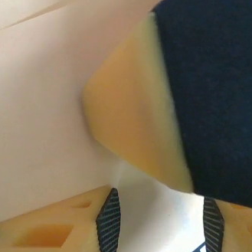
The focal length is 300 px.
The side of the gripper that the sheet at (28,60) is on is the left.
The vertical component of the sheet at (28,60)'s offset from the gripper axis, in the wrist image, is 4.3 centimeters up.
